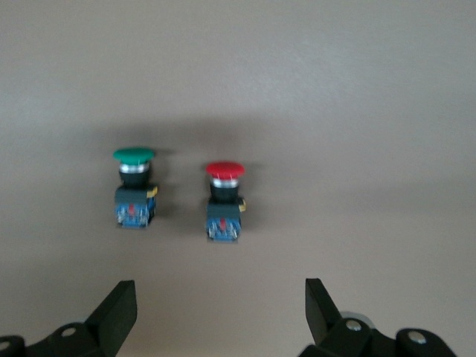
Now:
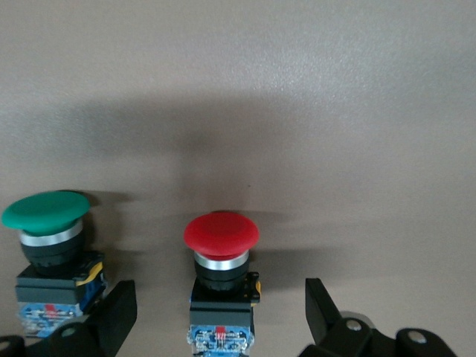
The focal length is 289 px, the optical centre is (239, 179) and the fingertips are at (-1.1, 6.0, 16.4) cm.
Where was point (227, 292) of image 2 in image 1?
[226, 200]
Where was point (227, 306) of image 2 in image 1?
[226, 206]
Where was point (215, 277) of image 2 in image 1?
[221, 192]
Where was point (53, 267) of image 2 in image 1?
[134, 186]
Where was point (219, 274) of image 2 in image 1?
[223, 190]
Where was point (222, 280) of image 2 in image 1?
[224, 193]
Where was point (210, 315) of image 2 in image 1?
[217, 210]
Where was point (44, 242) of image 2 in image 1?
[132, 171]
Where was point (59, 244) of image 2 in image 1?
[139, 172]
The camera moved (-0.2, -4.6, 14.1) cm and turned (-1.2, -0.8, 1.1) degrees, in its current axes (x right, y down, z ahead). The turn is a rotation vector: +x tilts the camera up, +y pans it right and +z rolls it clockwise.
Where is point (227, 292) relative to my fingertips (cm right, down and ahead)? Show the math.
In image 1: (226, 200)
Lens distortion: small
Without the rotation = (226, 200) rotated by (1.2, 0.8, -1.1) degrees = (230, 194)
Shift in y = 194 - 292 = -98 px
Pixels from centre = 194 - 179 = 15 px
Depth = (focal length * move down - pixels from centre * move ahead) / shift = (289 * (-4.6) - 15 * 14.1) / (-98) = (-1329.4 - 211.5) / (-98) = -1540.9 / (-98) = 15.7 cm
Right of the camera = (x - centre x) * depth / focal length = (227 - 239) * 15.7 / 289 = -0.7 cm
Down from the camera = (y - centre y) * depth / focal length = (292 - 179) * 15.7 / 289 = 6.1 cm
Offset = (right, down, depth) - fingertips = (-0.7, 6.1, 15.7) - (-1.1, 6.0, 16.4) = (0.4, 0.1, -0.7) cm
Would closing now pinch that exact spot? yes
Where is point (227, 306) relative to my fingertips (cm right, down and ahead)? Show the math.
In image 1: (226, 206)
Lens distortion: small
Without the rotation = (226, 206) rotated by (1.2, 0.8, -1.1) degrees = (231, 200)
Shift in y = 200 - 306 = -106 px
Pixels from centre = 200 - 179 = 21 px
Depth = (focal length * move down - pixels from centre * move ahead) / shift = (289 * (-4.6) - 21 * 14.1) / (-106) = (-1329.4 - 296.1) / (-106) = -1625.5 / (-106) = 15.3 cm
Right of the camera = (x - centre x) * depth / focal length = (227 - 239) * 15.3 / 289 = -0.6 cm
Down from the camera = (y - centre y) * depth / focal length = (306 - 179) * 15.3 / 289 = 6.7 cm
Offset = (right, down, depth) - fingertips = (-0.6, 6.7, 15.3) - (-1.1, 6.0, 16.4) = (0.5, 0.7, -1.1) cm
Would closing now pinch that exact spot? yes
